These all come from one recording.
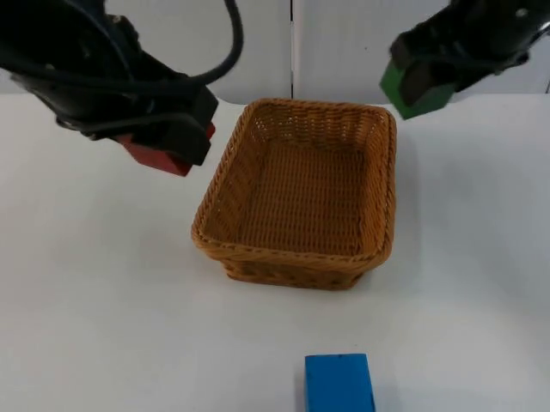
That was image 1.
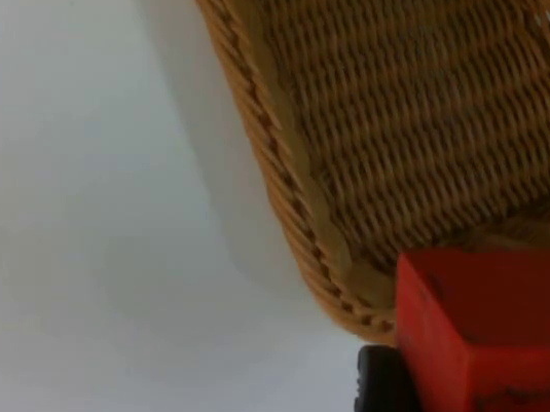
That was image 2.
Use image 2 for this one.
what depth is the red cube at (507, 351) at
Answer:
7.7 cm
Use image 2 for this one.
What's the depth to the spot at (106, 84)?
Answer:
31.0 cm
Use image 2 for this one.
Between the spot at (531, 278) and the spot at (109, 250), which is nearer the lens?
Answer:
the spot at (531, 278)
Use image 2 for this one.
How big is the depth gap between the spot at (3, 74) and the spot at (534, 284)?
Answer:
21.1 cm
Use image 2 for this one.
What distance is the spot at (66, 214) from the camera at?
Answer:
29.6 cm
